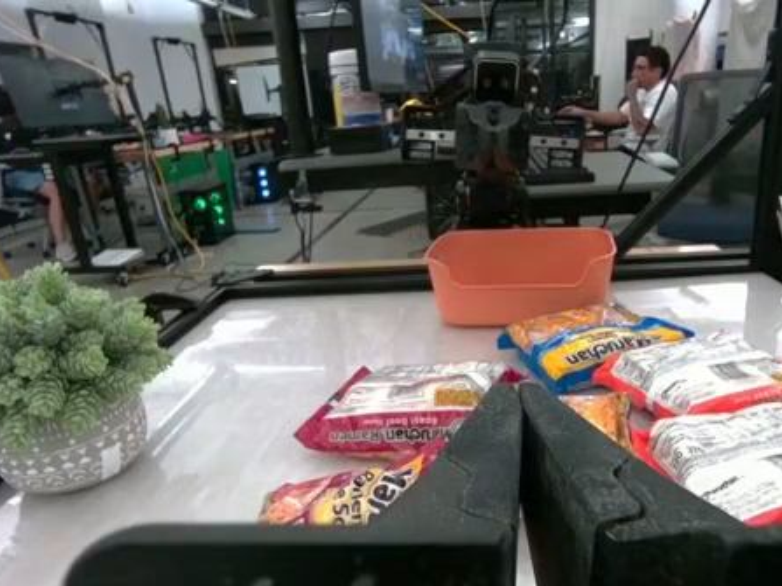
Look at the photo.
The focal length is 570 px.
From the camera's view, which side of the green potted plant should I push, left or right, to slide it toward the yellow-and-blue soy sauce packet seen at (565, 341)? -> left
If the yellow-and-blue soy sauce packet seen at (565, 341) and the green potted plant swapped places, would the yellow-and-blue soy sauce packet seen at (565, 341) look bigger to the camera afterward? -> yes
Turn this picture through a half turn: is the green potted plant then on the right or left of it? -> right
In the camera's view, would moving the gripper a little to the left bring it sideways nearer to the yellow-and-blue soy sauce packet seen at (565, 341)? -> no
